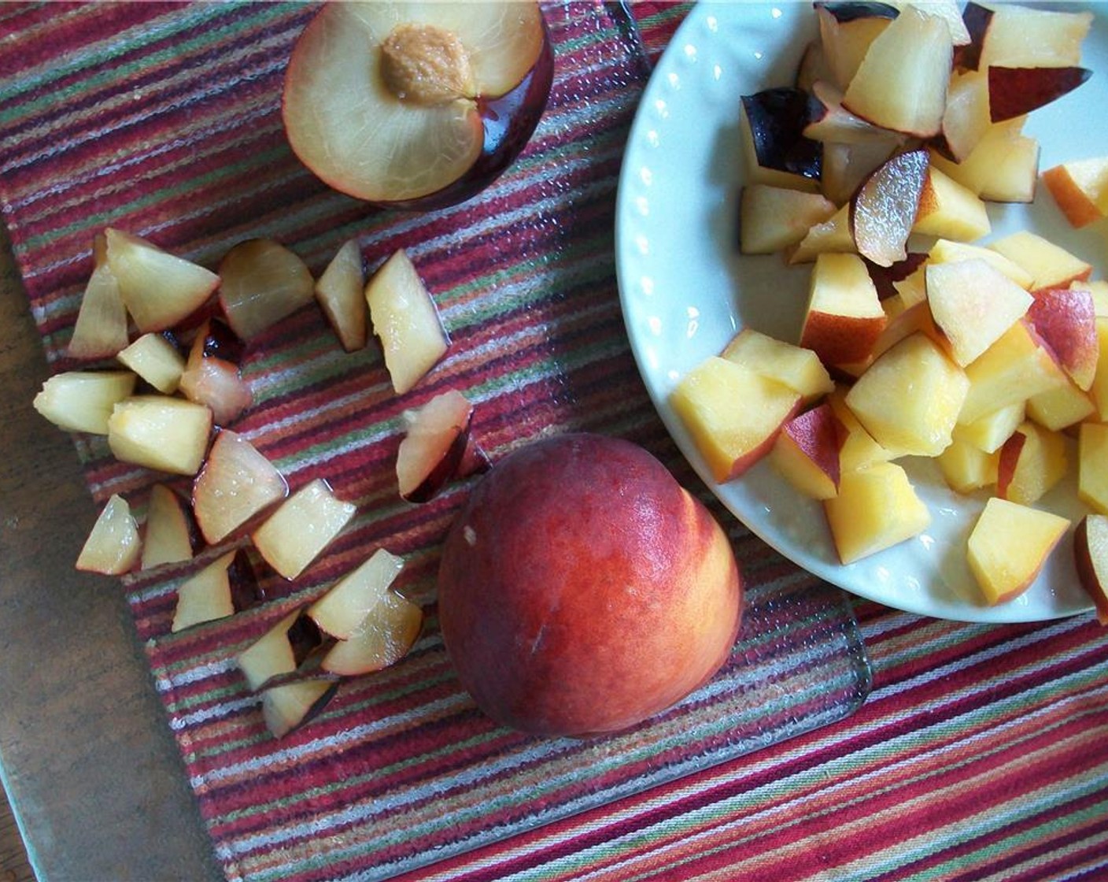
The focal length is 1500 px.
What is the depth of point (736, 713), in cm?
38.8
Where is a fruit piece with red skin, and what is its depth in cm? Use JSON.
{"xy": [584, 589], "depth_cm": 33.9}
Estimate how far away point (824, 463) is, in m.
0.36
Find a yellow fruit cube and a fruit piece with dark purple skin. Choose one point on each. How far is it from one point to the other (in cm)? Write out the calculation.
Yellow fruit cube: pixel (731, 414), depth ≈ 36.4 cm
Fruit piece with dark purple skin: pixel (888, 208), depth ≈ 36.6 cm
Offset across the image ≈ 6.4 cm
Depth offset = 36.6 - 36.4 = 0.2 cm
Straight-line distance = √(offset across the image² + depth offset²) = √(6.4² + 0.2²) = 6.4 cm
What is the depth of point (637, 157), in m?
0.37
